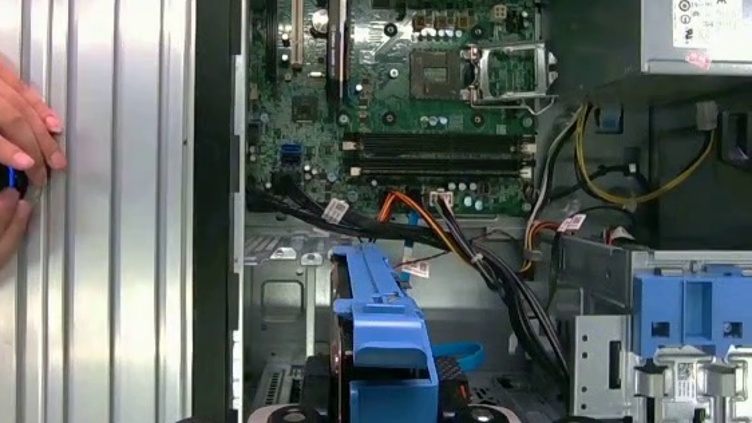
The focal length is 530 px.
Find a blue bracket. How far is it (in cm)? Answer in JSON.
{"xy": [716, 309], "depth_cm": 29.9}
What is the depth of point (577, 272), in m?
0.374
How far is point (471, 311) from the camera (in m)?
0.469
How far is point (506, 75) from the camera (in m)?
0.452
